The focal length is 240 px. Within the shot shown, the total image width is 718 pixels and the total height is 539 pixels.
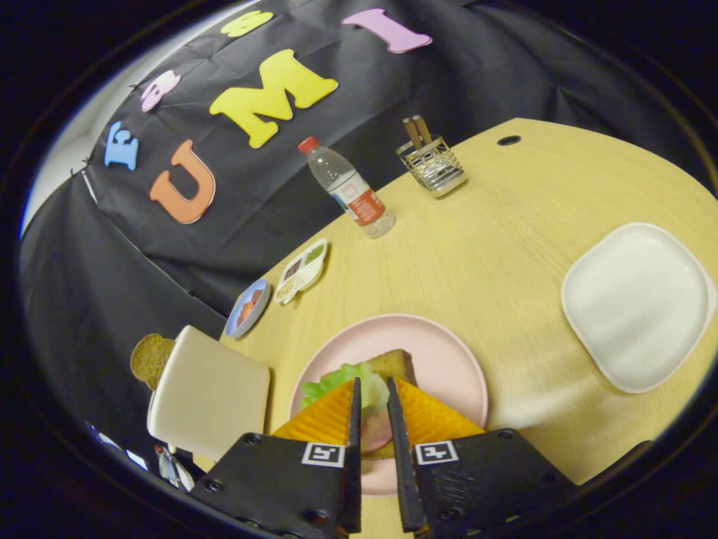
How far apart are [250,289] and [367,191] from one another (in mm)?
534

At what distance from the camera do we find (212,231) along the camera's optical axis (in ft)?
2.639

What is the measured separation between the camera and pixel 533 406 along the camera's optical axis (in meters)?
0.108

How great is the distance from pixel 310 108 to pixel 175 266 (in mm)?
907

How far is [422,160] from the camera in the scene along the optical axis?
1.165 ft

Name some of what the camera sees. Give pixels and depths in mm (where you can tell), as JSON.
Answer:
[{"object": "wire holder", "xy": [433, 165]}, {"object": "white tray", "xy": [634, 303]}, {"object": "pink plate", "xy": [451, 359], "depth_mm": 172}, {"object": "leafy greens", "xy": [332, 384]}, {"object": "water bottle", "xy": [349, 189]}, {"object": "cream toaster", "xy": [212, 396], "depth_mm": 222}]

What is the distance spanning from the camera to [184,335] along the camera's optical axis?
0.820 feet

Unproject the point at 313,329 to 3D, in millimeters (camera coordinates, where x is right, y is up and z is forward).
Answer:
(-76, -113, 381)

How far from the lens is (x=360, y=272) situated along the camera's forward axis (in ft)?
1.344

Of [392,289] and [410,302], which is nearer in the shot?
[410,302]

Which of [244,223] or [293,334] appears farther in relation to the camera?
[244,223]

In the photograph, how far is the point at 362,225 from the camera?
1.426ft

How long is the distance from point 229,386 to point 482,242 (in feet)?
1.302

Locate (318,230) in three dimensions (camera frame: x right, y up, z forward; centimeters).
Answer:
(-14.3, 15.9, 83.9)

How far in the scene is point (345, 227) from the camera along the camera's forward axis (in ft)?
2.017

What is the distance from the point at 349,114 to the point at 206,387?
32.08 inches

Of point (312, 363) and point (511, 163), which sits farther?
point (511, 163)

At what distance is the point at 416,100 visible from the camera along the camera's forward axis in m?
0.543
